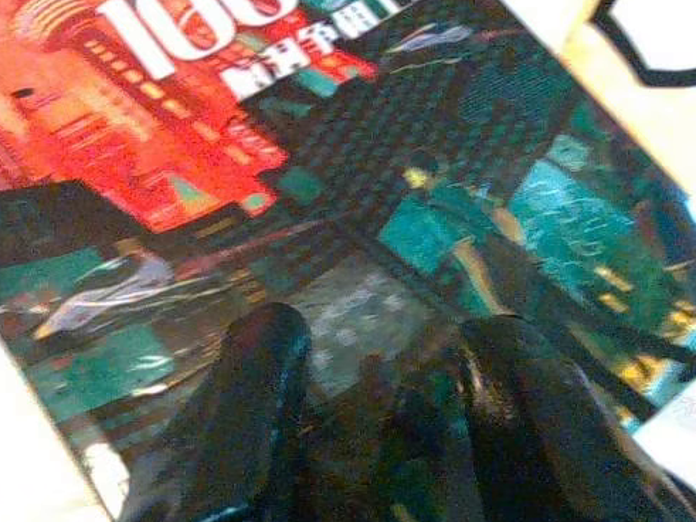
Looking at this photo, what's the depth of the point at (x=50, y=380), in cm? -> 9.8cm
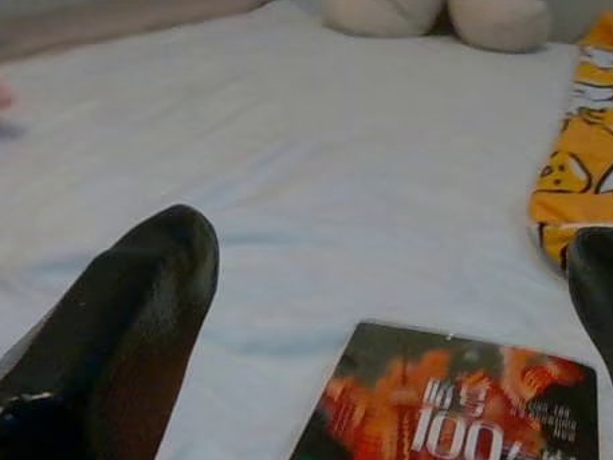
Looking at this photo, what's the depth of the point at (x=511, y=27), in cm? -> 94.4cm
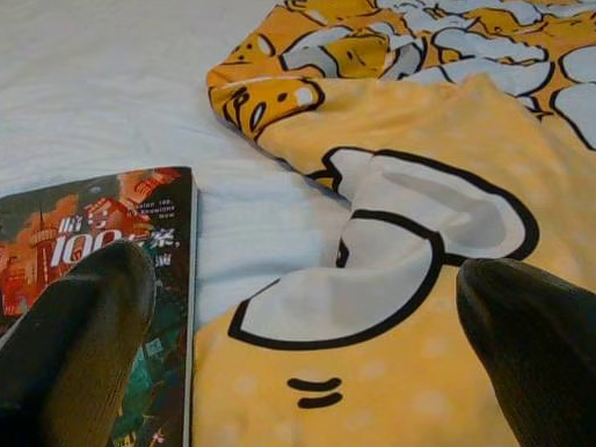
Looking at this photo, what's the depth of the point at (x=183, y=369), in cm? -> 21.6cm
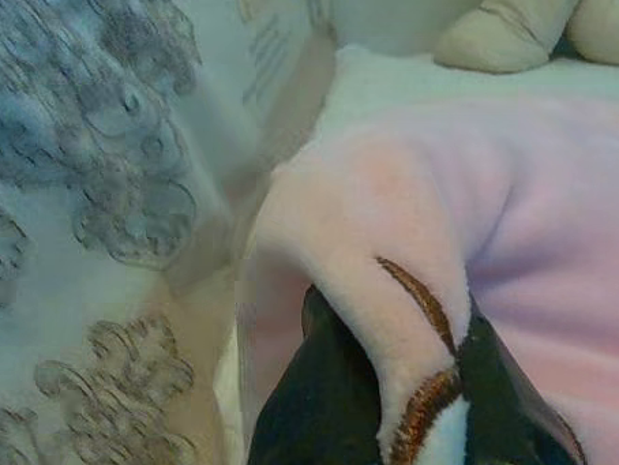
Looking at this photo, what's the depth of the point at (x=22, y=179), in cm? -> 29.7cm
